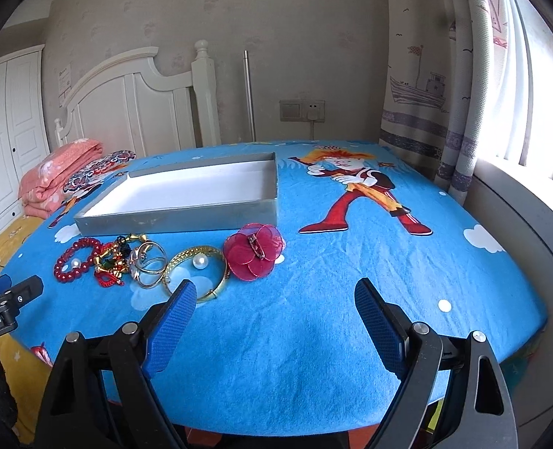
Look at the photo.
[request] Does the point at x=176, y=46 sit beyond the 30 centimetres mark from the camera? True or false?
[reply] true
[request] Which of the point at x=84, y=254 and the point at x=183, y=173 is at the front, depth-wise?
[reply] point at x=84, y=254
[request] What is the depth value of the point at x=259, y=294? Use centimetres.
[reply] 16.5
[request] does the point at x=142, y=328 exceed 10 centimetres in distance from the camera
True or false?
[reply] false
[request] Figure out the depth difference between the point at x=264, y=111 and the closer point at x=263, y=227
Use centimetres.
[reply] 64.5
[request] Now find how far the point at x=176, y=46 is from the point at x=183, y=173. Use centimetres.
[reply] 85.6
